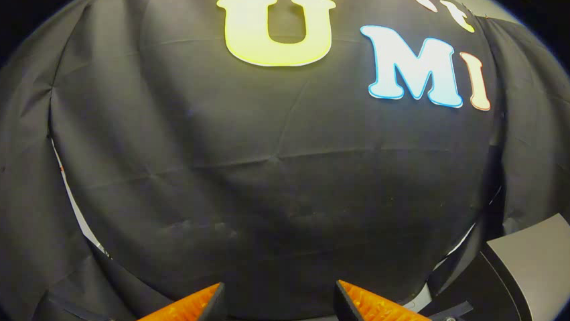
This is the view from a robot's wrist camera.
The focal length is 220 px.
If I'm looking through this camera, how far away is the point at [175, 176]?
=> I'd estimate 0.494 metres.
camera to the point at [149, 253] distance pls
=> Depth: 0.491 metres.
How far is the point at [185, 203] from where the picture was taken?
=> Roughly 0.513 metres from the viewpoint.
